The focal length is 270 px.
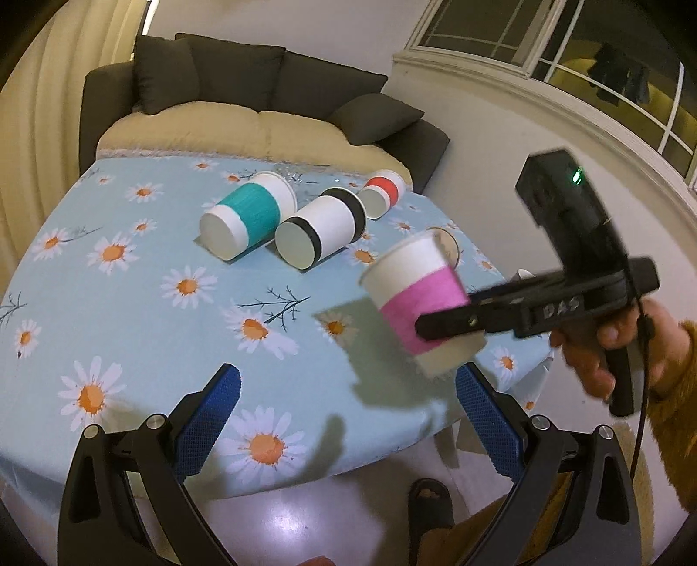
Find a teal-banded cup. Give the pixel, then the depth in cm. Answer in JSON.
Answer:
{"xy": [248, 218], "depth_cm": 23.5}

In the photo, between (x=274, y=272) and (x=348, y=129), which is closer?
(x=274, y=272)

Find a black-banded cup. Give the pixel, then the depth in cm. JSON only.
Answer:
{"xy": [323, 231], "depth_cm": 26.3}

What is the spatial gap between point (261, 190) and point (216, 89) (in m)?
1.057

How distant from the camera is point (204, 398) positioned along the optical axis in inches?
3.13

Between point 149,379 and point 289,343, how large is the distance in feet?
0.389

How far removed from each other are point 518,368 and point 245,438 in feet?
1.120

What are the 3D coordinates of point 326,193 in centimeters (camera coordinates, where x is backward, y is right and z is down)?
(-29.8, -2.8, -11.3)

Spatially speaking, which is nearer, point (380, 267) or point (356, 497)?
point (380, 267)

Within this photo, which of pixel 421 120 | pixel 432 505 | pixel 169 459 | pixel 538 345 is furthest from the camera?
pixel 421 120

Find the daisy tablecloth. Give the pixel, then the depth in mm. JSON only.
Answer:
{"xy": [131, 270], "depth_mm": 193}

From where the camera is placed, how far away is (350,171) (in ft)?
2.790

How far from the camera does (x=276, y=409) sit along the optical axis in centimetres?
17.2

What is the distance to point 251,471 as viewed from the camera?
0.134 meters

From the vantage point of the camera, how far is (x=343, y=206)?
0.941 ft

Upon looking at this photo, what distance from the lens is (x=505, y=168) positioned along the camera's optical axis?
2.411 ft

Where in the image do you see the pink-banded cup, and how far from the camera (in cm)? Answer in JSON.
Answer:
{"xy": [418, 301], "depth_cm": 17.4}

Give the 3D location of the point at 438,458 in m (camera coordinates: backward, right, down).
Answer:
(-0.611, 0.245, 0.461)

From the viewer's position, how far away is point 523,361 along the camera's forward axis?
325mm

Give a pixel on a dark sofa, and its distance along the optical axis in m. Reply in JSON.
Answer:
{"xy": [244, 87], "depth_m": 0.867}

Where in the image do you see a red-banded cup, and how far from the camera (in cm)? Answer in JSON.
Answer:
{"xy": [384, 194], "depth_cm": 41.2}

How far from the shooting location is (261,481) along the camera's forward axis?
136 millimetres

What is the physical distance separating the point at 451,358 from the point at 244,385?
146 millimetres
